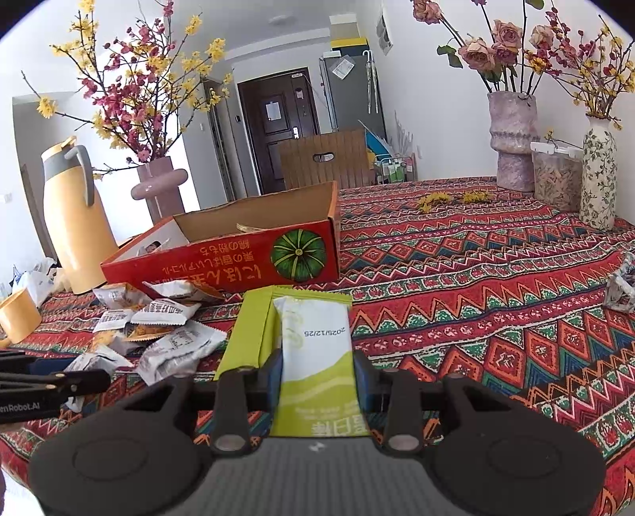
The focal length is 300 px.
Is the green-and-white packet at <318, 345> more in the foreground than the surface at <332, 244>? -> Yep
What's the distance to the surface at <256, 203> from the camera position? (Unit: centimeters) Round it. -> 50 centimeters
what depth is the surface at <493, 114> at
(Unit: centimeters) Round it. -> 50 centimeters
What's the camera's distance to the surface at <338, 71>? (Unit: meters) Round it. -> 2.45 meters
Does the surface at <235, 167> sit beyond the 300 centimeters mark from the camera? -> Yep
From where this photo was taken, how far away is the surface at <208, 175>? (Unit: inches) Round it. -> 117 inches
